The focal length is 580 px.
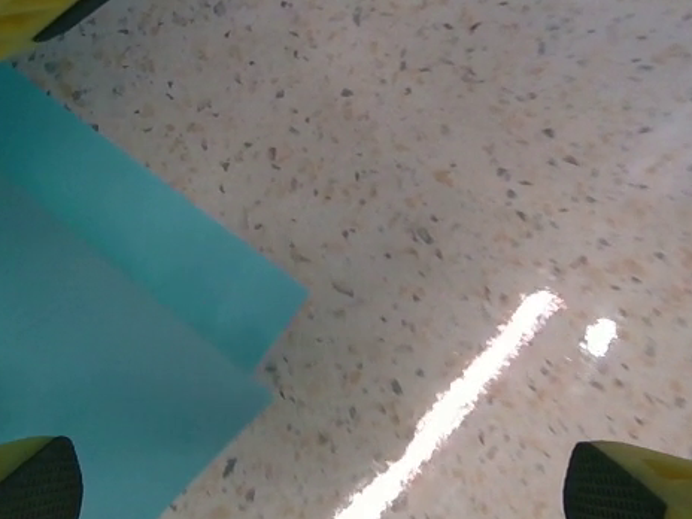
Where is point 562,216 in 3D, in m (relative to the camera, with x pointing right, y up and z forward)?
(0.061, 0.012, 0.167)

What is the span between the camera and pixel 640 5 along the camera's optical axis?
173 mm

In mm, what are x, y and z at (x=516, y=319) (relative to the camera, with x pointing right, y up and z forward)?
(47, -17, 164)

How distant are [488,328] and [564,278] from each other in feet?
0.087

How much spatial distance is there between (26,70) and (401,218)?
0.104m

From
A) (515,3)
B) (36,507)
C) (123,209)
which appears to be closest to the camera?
(36,507)

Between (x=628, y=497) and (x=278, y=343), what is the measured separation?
93 millimetres

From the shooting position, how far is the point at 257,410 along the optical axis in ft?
0.489

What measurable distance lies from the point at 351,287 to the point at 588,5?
0.351 ft

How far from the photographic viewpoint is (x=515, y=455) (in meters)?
0.163

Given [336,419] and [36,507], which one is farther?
[336,419]

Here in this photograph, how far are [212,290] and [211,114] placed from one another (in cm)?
4.6

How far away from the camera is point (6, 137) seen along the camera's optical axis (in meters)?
0.140

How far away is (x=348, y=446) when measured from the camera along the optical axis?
155 mm

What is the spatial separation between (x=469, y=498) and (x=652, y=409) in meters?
0.060

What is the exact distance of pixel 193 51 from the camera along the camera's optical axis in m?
0.149

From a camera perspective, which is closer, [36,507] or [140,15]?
[36,507]

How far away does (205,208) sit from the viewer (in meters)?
0.149

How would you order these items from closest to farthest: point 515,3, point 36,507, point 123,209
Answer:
1. point 36,507
2. point 123,209
3. point 515,3

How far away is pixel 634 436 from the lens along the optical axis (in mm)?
170

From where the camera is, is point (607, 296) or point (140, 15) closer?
point (140, 15)

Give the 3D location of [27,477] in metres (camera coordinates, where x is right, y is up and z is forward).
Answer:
(-0.043, -0.030, 0.076)

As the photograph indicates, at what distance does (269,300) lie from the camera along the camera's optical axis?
0.152 m
